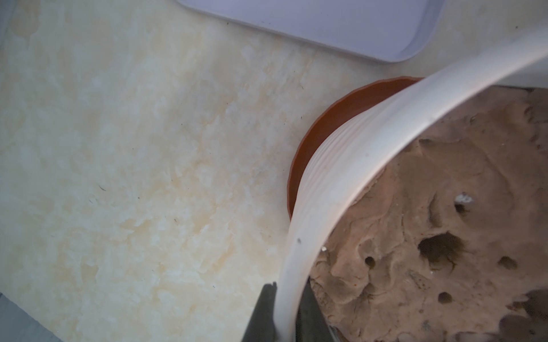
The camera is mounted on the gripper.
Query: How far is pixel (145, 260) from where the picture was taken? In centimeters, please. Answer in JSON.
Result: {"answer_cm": 26.5}
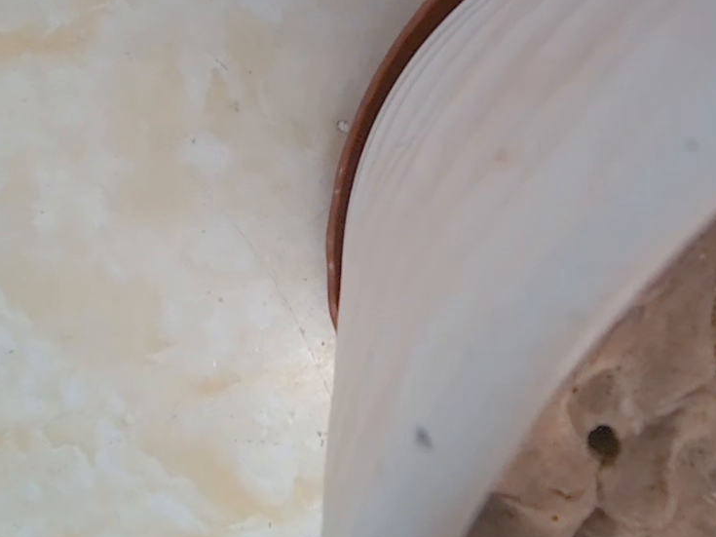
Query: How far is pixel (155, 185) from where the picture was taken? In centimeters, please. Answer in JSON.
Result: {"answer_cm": 21.6}
